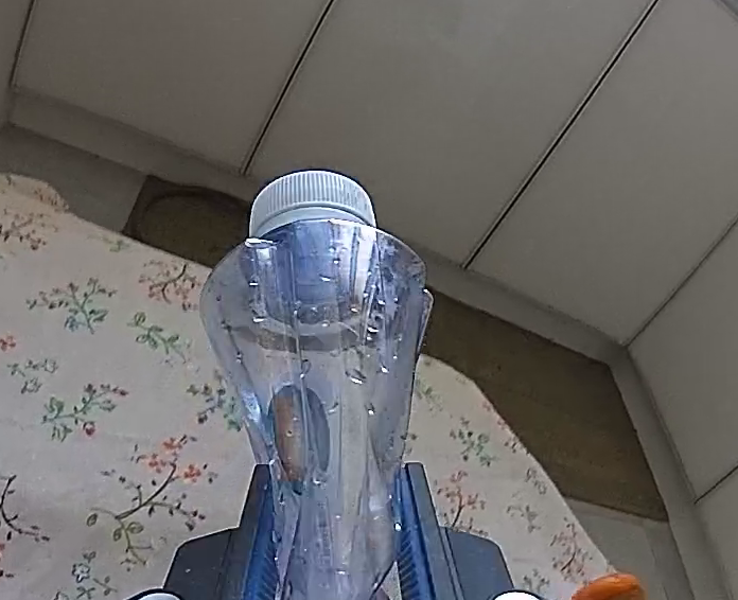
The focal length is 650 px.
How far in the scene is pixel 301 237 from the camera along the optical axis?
4.97 inches

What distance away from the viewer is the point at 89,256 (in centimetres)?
40.8

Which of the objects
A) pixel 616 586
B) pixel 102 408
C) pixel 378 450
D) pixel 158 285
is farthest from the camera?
pixel 158 285

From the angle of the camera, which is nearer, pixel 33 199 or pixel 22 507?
pixel 22 507

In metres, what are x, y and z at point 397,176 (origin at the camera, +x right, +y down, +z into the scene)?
(0.044, -0.190, 0.993)

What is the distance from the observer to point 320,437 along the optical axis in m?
0.105

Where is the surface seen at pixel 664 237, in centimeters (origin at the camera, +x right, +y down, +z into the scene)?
(52.6, -11.4, 108.0)

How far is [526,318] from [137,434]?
0.965 m

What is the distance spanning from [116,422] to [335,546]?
268mm

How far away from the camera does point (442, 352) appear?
3.413 ft

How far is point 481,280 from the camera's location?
44.61 inches

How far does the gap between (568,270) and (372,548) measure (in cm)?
108.6

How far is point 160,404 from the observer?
0.353m

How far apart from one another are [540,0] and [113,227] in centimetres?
67.7

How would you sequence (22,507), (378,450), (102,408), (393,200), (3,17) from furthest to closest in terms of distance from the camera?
(393,200)
(3,17)
(102,408)
(22,507)
(378,450)

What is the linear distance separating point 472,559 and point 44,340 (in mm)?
325

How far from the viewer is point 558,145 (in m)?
0.968

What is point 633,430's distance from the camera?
1.171 m

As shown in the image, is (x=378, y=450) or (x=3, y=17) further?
(x=3, y=17)

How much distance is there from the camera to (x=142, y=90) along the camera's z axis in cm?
88.2

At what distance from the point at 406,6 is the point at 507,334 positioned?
24.28 inches

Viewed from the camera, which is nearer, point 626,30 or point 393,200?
point 626,30

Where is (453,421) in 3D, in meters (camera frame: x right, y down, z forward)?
(0.064, 0.091, 0.487)
